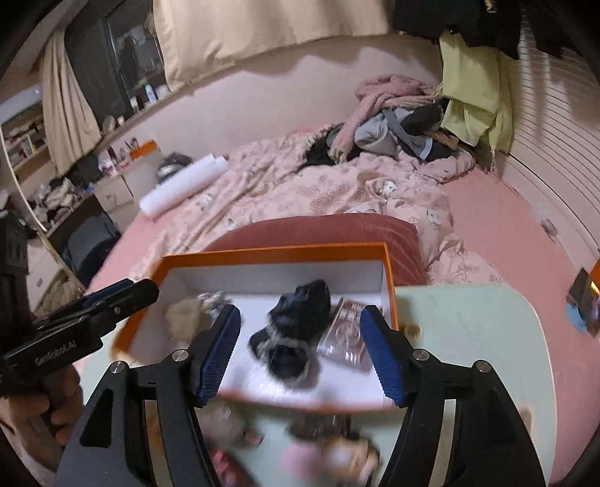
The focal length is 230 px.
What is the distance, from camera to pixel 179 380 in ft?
0.202

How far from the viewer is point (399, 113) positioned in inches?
27.71

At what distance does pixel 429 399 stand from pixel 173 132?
160.0cm

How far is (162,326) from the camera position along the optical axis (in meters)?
0.223

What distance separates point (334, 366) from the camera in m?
0.179

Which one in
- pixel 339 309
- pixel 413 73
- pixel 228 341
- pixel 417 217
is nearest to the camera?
pixel 228 341

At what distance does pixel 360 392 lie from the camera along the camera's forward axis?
158 millimetres

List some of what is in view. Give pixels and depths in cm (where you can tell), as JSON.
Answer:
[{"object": "clear packet", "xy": [345, 337]}, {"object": "dark furry scrunchie", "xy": [289, 337], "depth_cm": 17.8}, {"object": "box", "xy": [274, 253], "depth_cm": 21.0}]

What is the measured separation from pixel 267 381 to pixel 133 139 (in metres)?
1.778

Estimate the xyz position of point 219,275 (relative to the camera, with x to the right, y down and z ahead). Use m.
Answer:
(-0.086, 0.025, 0.239)

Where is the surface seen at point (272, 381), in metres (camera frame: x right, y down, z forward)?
(-0.024, 0.114, 0.181)

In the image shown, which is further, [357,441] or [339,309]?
[339,309]

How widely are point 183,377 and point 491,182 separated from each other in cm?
92.9

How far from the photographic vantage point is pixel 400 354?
75 millimetres

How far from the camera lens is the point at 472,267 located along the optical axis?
0.367 meters

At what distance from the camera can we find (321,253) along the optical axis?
200 millimetres

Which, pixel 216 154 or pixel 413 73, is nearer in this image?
pixel 413 73

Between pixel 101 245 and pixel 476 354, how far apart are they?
1.918 m
